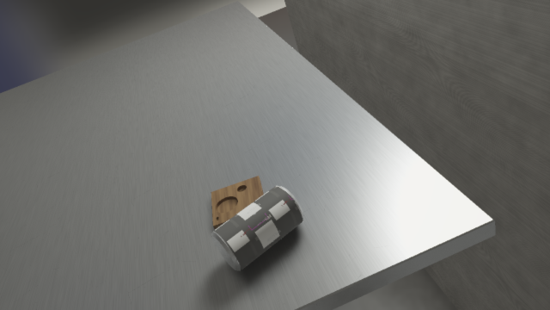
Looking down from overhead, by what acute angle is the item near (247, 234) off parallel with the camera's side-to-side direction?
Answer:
~37 deg.
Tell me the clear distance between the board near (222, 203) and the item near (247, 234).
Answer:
~0.02 metres.
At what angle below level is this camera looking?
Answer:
~33 deg.
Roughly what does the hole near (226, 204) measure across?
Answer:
~0.04 metres.
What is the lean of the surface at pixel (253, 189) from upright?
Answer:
~90 deg.
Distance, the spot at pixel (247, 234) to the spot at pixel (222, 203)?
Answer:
~0.17 metres.
